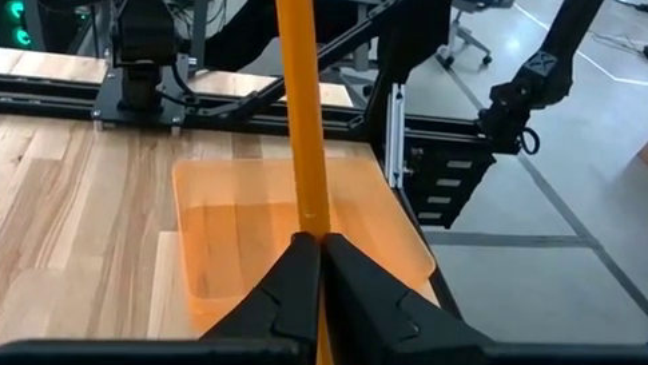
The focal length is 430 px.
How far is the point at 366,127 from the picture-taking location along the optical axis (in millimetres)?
696

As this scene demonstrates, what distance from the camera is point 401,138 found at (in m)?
0.655

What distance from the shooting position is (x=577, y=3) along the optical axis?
0.618m

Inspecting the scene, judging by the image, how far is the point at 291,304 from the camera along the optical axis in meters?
0.069

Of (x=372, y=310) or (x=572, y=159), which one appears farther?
(x=572, y=159)

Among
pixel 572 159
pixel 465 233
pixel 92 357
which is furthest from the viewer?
pixel 572 159

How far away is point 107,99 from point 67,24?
166.0 cm

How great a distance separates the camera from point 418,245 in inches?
18.50

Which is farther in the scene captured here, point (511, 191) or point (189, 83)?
point (511, 191)

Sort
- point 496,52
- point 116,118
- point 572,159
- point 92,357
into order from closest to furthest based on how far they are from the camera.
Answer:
point 92,357 < point 116,118 < point 572,159 < point 496,52

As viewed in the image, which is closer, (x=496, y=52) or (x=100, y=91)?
(x=100, y=91)

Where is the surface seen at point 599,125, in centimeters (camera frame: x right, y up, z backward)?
(185.7, 39.0, -307.7)

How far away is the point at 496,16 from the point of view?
4.427m

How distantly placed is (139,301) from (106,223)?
0.111 metres

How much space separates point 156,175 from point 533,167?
2335 mm

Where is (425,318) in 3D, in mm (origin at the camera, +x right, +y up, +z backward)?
(15, -20, -66)

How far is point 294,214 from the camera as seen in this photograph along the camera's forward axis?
554 mm

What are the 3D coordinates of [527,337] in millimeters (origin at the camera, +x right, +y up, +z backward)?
(703, -541, -1567)

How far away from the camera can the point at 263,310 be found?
6.6 centimetres

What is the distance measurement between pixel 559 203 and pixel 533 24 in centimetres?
311.6

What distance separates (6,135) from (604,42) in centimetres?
517.1

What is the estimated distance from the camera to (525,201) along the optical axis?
2.201m

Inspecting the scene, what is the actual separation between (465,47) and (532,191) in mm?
1815
